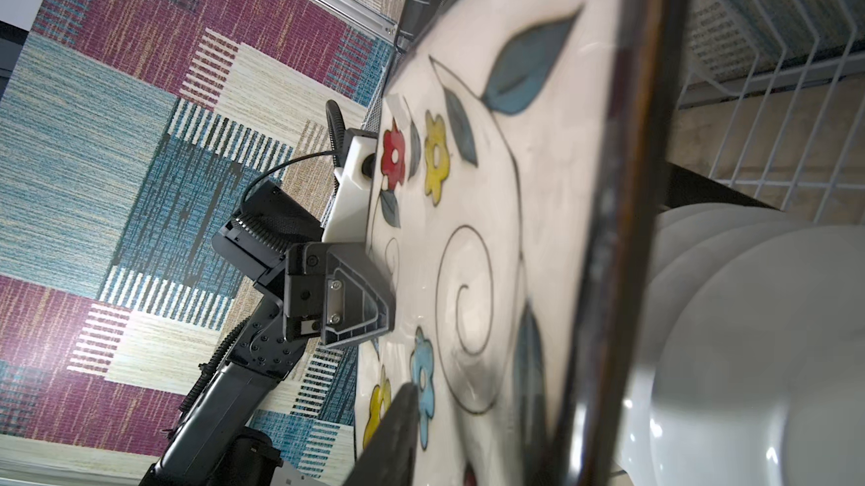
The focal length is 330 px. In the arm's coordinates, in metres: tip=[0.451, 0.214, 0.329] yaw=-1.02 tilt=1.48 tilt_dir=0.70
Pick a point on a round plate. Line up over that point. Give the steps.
Round plate: at (799, 414)
Spot straight below the gripper: (465, 402)
Gap right in the picture ≈ 0.028 m
Gap up in the picture ≈ 0.019 m (as if seen from straight overhead; perspective puts the point's pixel below the landing spot)
Picture right, in the arm's axes = (cos(yaw), sin(yaw)) = (cos(-1.02), sin(-1.02)) = (0.523, -0.852)
Picture up, in the arm's axes = (-sin(yaw), cos(yaw)) = (0.852, 0.523)
Move = gap right * picture right + gap up * picture up = 0.028 * (0.523, -0.852) + 0.019 * (0.852, 0.523) = (0.031, -0.014) m
Goal = tip + move = (0.451, 0.214) + (0.031, -0.014) = (0.482, 0.200) m
Length of the move = sqrt(0.031^2 + (-0.014)^2) = 0.034 m
Lined up before moving (within 0.02 m)? 0.034 >= 0.02, so no
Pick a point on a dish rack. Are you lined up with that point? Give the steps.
Dish rack: at (812, 118)
Spot straight below the gripper: (465, 402)
Gap right in the picture ≈ 0.150 m
Gap up in the picture ≈ 0.256 m
Picture right, in the arm's axes = (cos(yaw), sin(yaw)) = (cos(-1.02), sin(-1.02)) = (0.523, -0.852)
Picture up, in the arm's axes = (-sin(yaw), cos(yaw)) = (0.852, 0.523)
Move = gap right * picture right + gap up * picture up = 0.150 * (0.523, -0.852) + 0.256 * (0.852, 0.523) = (0.297, 0.006) m
Goal = tip + move = (0.451, 0.214) + (0.297, 0.006) = (0.748, 0.220) m
Length of the move = sqrt(0.297^2 + 0.006^2) = 0.297 m
Lined up (within 0.02 m)? 0.297 >= 0.02, so no
